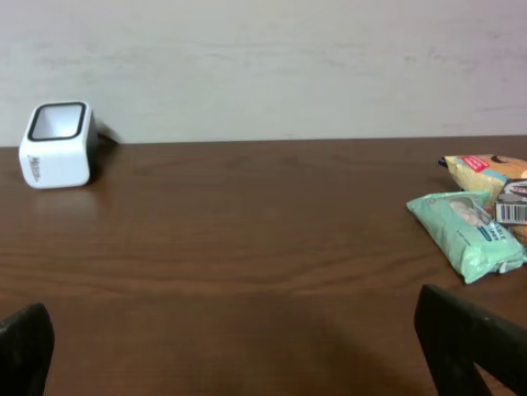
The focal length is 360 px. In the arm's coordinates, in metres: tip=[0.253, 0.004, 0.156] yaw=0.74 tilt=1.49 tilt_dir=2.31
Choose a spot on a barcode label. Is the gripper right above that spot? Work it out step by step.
Barcode label: at (511, 213)
Where the gripper would land: below the picture
Error right in the picture ≈ 0.263 m
Error up in the picture ≈ 0.215 m
Picture right, in the arm's axes = (cos(yaw), sin(yaw)) = (cos(0.74), sin(0.74)) = (0.738, 0.674)
Picture up, in the arm's axes = (-sin(yaw), cos(yaw)) = (-0.674, 0.738)
Move = error right * picture right + error up * picture up = 0.263 * (0.738, 0.674) + 0.215 * (-0.674, 0.738) = (0.049, 0.336) m
Goal = tip + move = (0.253, 0.004) + (0.049, 0.336) = (0.302, 0.340) m
Distance to move = sqrt(0.049^2 + 0.336^2) = 0.340 m
Lined up (within 0.02 m)? 0.340 >= 0.02, so no
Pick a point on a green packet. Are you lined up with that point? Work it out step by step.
Green packet: at (482, 249)
Where the gripper would land: below the picture
Error right in the picture ≈ 0.230 m
Error up in the picture ≈ 0.193 m
Picture right, in the arm's axes = (cos(yaw), sin(yaw)) = (cos(0.74), sin(0.74)) = (0.738, 0.674)
Picture up, in the arm's axes = (-sin(yaw), cos(yaw)) = (-0.674, 0.738)
Move = error right * picture right + error up * picture up = 0.230 * (0.738, 0.674) + 0.193 * (-0.674, 0.738) = (0.040, 0.297) m
Goal = tip + move = (0.253, 0.004) + (0.040, 0.297) = (0.293, 0.301) m
Distance to move = sqrt(0.040^2 + 0.297^2) = 0.300 m
Lined up (within 0.02 m)? 0.300 >= 0.02, so no
